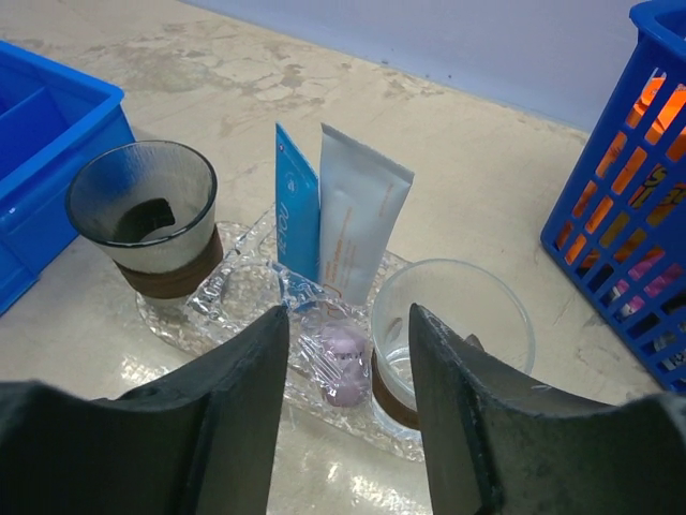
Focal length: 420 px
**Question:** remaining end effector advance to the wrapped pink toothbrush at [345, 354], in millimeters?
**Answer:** 29

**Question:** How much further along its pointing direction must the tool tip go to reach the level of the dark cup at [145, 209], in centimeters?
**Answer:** 13.3

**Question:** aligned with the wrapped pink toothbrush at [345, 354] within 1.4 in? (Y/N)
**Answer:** N

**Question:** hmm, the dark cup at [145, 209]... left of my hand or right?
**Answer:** left

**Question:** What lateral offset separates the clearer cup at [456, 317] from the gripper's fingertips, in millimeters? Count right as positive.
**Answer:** 65

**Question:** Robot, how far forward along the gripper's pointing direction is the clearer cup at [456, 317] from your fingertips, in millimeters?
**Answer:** 58

